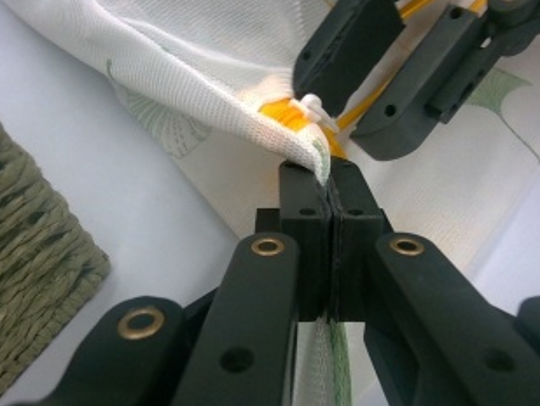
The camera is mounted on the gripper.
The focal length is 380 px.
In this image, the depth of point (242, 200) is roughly 14.9 cm.
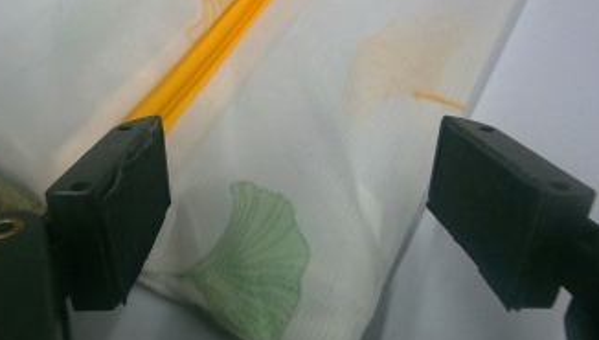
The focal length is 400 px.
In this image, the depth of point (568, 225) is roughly 7.1 cm.
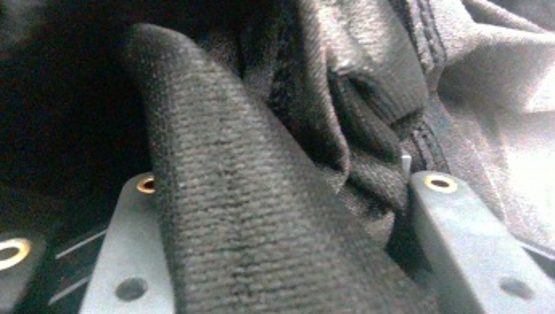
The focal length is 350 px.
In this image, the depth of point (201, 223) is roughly 6.1 cm.
